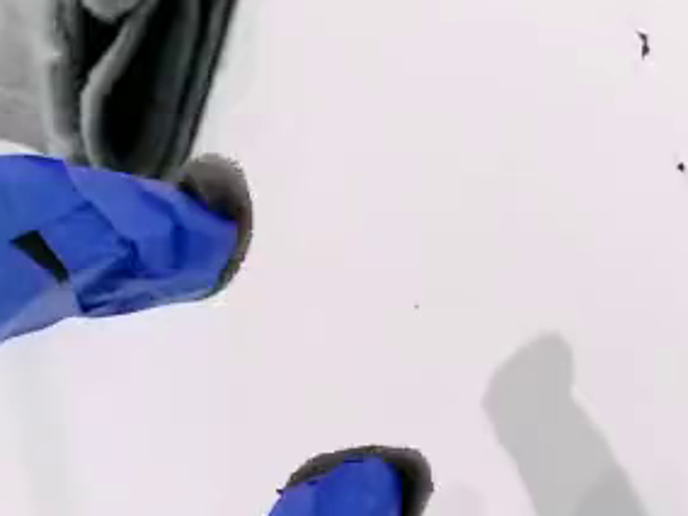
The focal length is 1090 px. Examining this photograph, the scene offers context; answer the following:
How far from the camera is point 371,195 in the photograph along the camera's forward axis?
20.5 cm

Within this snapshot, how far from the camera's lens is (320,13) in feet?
0.785

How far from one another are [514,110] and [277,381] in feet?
0.256

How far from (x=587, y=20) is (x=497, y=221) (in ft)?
0.108

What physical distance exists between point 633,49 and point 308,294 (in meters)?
0.088

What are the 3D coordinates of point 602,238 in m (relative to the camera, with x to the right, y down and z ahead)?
(0.036, -0.003, 0.150)

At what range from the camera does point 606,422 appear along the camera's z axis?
0.141 m

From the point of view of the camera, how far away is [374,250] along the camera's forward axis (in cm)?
20.0

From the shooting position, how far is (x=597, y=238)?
0.151m

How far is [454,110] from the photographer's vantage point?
0.188 m

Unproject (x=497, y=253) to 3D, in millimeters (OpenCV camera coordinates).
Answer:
(24, -1, 169)

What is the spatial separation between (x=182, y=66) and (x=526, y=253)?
0.499ft

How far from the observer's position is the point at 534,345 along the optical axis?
15.6cm

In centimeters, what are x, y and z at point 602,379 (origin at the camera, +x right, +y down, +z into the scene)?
(3.4, 1.6, 14.3)

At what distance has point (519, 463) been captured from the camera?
15.3cm

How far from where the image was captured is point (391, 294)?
192mm
